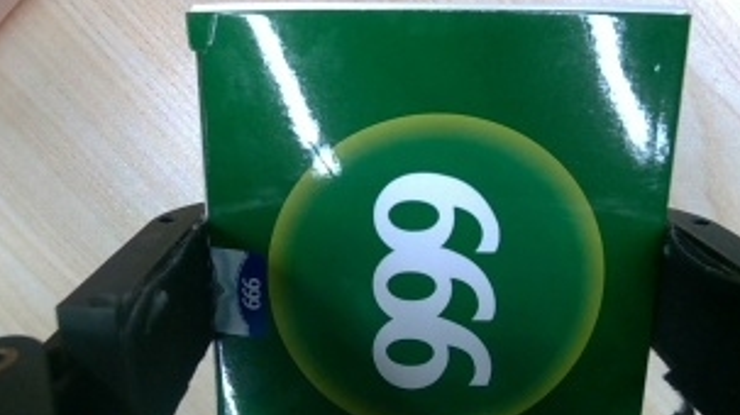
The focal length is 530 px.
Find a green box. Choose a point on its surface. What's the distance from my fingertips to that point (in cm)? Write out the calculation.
Where the fingertips would meet: at (417, 225), depth ≈ 11.2 cm
Green box: at (438, 140), depth ≈ 7.8 cm
Forward = object depth − fingertip depth = 7.8 − 11.2 = -3.4 cm
Right of the fingertips ≈ 0.0 cm
Down from the fingertips ≈ -1.5 cm
Total distance = √(forward² + right² + down²) = √((-3.4)² + 0.0² + (-1.5)²) = 3.7 cm
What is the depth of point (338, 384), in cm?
8.6
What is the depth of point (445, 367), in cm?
8.5
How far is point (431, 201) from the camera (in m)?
0.080
